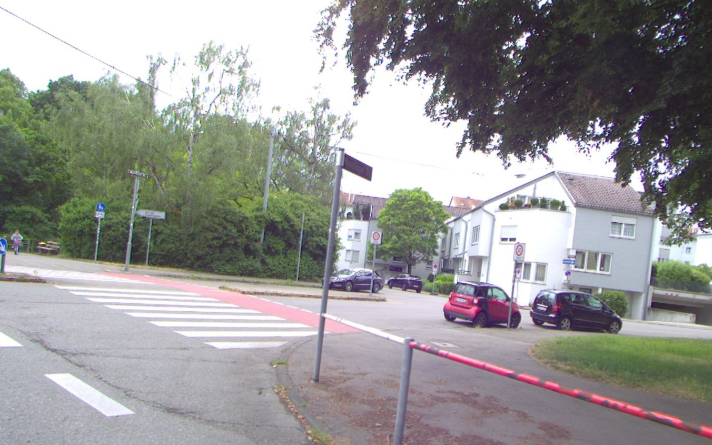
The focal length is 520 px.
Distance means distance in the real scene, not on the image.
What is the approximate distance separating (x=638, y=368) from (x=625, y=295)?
26897 millimetres

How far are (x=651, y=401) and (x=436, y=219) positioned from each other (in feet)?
187

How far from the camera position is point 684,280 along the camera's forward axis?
3926cm

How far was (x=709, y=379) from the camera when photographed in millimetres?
8805

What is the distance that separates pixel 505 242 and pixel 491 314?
2446cm

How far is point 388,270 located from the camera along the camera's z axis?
224ft

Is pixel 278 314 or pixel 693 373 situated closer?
pixel 693 373

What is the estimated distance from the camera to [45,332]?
7882 millimetres

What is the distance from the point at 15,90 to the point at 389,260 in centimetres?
4510

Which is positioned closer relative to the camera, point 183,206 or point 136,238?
point 136,238

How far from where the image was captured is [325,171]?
41.9 metres

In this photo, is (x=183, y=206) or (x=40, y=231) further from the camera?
(x=40, y=231)

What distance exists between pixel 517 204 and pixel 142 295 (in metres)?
32.1

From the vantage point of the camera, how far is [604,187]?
4088 centimetres

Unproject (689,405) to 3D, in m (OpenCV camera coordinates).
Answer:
(4.69, 2.47, 6.87)

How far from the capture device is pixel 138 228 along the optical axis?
28.6 m

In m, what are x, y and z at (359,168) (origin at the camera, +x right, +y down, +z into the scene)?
(0.05, -0.71, 7.38)

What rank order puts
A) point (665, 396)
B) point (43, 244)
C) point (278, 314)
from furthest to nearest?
point (43, 244), point (278, 314), point (665, 396)

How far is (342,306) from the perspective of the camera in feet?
63.5

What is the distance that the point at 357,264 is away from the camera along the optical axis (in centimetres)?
6839

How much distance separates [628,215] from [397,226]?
91.9ft

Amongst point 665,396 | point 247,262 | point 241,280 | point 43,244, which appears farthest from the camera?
point 43,244

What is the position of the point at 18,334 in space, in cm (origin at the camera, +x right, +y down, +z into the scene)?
(-477, 154, 750)
